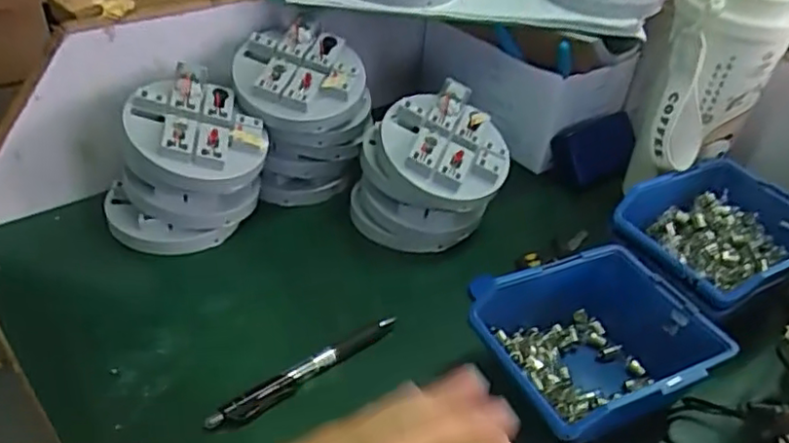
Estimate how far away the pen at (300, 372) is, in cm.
41.0
